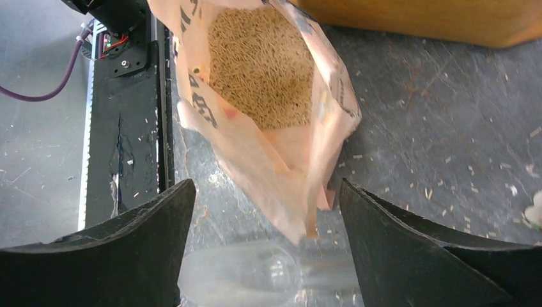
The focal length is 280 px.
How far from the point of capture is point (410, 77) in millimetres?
305

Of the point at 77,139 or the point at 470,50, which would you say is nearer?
the point at 470,50

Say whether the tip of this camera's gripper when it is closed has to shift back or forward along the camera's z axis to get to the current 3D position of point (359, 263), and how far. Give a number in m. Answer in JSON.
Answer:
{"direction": "back", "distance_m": 0.030}

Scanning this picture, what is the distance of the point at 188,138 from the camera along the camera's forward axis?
1.194 ft

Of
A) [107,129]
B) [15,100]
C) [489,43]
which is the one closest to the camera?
[489,43]

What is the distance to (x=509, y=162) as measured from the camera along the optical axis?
258 mm

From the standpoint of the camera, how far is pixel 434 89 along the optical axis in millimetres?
295

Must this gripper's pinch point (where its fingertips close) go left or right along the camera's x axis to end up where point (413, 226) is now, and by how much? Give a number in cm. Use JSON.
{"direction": "right", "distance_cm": 4.6}

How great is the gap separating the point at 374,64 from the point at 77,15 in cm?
52.8

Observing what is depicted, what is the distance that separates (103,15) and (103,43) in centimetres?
7.8

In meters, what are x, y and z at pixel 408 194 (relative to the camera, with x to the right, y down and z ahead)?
(0.139, 0.041, 0.274)

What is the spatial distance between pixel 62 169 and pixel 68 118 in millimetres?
84

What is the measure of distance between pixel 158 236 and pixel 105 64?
17.26 inches

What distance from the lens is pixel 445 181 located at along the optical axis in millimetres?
268

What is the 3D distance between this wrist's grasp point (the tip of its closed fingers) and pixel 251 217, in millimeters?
173

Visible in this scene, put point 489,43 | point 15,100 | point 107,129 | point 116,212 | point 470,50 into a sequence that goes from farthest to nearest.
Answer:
1. point 15,100
2. point 107,129
3. point 116,212
4. point 470,50
5. point 489,43

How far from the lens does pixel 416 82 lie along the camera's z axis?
30.2 centimetres

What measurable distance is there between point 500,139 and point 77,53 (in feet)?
2.004

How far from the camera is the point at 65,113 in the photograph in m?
0.436

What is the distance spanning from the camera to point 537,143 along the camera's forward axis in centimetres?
25.6

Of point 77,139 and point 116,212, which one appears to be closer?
point 116,212

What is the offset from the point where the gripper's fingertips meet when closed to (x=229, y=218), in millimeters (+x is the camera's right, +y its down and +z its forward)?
(-45, 57, 170)

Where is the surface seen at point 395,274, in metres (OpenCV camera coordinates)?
(0.039, 0.038, 0.085)

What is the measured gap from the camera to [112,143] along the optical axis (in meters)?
0.391

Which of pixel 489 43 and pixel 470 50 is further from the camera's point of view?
pixel 470 50

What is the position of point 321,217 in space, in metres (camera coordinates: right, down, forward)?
(0.055, 0.067, 0.292)

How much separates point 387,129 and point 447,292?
0.842 feet
